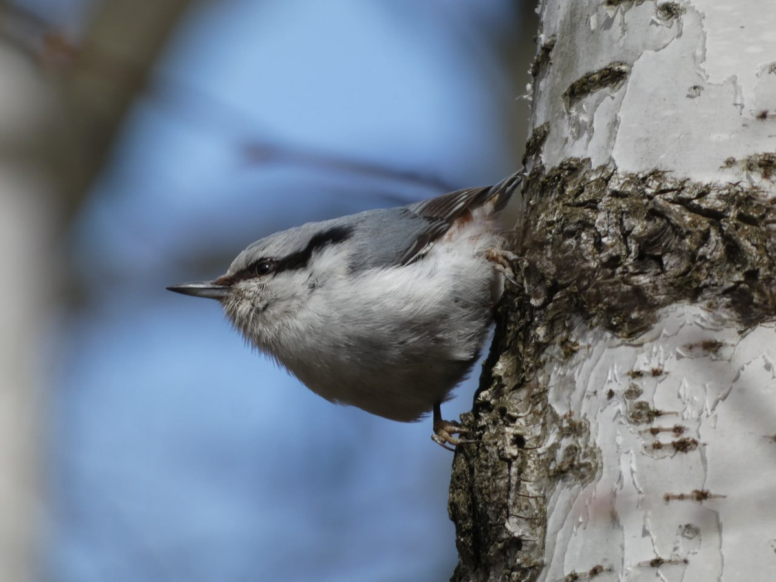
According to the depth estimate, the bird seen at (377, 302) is 400 mm from the camera.
